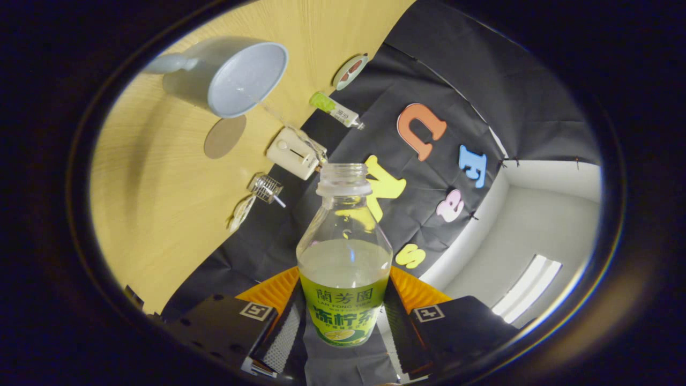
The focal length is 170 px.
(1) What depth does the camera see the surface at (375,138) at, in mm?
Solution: approx. 790 millimetres
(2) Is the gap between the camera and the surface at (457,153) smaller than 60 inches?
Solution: yes
